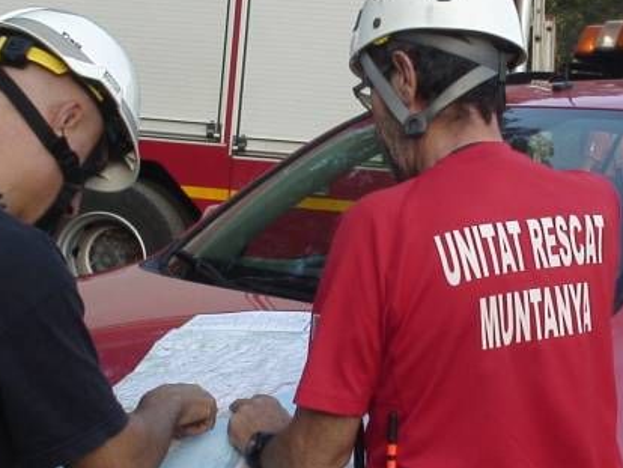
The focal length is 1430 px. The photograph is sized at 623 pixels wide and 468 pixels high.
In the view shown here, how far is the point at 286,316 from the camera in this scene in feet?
10.1

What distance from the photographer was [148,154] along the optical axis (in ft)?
29.3

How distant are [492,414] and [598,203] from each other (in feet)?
1.23

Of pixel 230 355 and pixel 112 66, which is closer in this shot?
pixel 112 66

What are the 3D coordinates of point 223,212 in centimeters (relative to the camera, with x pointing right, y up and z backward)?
(-24, 6, -401)

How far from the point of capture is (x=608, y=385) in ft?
6.93

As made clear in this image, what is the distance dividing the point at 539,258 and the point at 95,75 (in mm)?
698

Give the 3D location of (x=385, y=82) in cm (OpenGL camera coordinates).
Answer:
(11, 23, -219)

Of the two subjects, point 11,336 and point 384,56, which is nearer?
point 11,336

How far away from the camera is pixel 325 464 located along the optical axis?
2102 mm

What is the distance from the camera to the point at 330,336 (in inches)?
79.0

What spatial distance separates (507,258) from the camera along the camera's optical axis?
6.54 feet

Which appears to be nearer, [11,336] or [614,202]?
[11,336]

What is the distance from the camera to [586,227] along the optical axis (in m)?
2.09

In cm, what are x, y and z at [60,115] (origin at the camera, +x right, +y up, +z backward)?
(-36, 17, -212)

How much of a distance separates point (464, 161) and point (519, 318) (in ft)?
0.80

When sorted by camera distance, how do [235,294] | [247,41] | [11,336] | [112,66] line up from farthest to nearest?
[247,41], [235,294], [112,66], [11,336]

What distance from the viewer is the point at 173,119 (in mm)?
9032

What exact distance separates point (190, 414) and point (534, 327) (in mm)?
666

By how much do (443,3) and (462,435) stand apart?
66 centimetres

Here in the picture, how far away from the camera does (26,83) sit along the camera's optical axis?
2.11 m

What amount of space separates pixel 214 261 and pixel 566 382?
5.89 feet

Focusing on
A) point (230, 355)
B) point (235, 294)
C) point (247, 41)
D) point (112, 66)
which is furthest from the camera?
point (247, 41)
